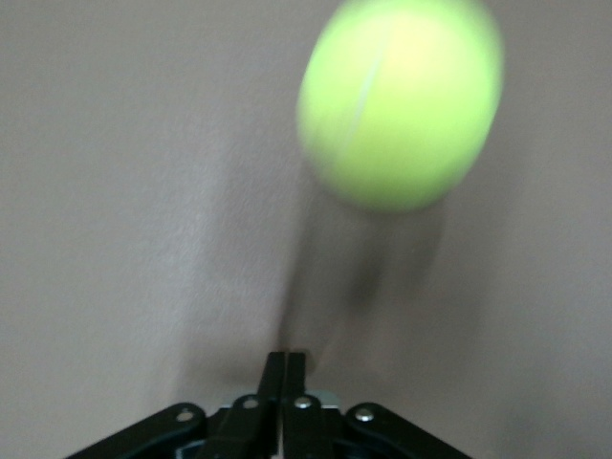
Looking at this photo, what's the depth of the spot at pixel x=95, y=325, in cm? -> 14.7 cm
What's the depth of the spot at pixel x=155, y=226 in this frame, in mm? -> 148 mm
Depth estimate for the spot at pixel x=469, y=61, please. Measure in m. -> 0.137 m
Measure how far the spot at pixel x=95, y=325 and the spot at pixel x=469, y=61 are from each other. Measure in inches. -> 7.0 in
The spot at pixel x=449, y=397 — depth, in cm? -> 14.9 cm
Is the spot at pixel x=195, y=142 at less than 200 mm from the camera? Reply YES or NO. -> YES
